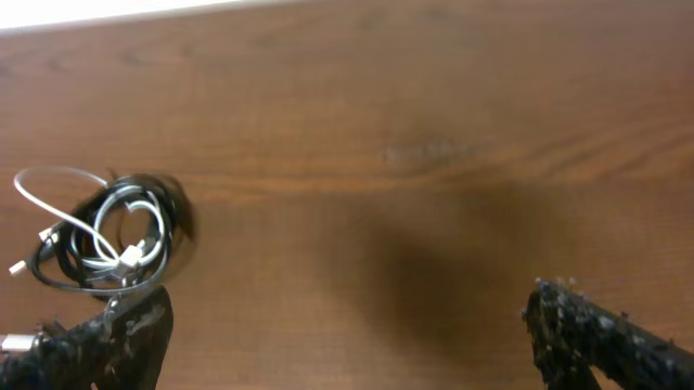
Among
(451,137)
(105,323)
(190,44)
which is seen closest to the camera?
(105,323)

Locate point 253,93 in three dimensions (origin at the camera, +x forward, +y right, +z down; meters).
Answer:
(0.402, -0.104, -0.114)

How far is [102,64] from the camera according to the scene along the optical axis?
1.540 feet

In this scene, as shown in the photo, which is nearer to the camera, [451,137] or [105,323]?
[105,323]

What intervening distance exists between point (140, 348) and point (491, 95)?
0.367m

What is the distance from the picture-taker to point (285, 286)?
0.277m

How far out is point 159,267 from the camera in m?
0.280

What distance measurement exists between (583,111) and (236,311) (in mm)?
362

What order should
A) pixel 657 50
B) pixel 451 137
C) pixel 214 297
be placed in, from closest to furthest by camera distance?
pixel 214 297 → pixel 451 137 → pixel 657 50

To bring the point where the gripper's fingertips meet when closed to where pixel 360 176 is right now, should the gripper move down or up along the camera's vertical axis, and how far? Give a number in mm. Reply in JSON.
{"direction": "up", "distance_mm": 51}

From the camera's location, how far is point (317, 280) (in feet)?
0.910

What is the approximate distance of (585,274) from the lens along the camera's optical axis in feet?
0.836

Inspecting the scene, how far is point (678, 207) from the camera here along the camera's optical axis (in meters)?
0.273

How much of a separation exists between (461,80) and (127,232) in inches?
14.34

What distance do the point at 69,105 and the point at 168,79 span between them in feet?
0.412

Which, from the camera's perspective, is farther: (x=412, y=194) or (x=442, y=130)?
(x=442, y=130)

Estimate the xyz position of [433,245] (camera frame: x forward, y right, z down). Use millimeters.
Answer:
(281, 71, 42)

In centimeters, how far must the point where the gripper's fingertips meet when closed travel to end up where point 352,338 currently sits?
17.1

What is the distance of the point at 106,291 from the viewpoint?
10.99 inches

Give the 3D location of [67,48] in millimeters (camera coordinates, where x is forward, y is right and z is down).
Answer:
(501, -397, -209)

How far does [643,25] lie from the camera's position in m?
0.387

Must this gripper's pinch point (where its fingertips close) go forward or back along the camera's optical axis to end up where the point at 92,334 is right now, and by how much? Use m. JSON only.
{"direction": "back", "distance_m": 0.026}

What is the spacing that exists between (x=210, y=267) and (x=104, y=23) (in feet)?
1.524

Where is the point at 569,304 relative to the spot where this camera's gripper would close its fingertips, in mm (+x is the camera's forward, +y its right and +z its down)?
(-13, 53, -9)

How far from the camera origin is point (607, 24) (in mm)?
395

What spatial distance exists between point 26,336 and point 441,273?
0.335 meters

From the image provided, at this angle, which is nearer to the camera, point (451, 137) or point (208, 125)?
point (451, 137)
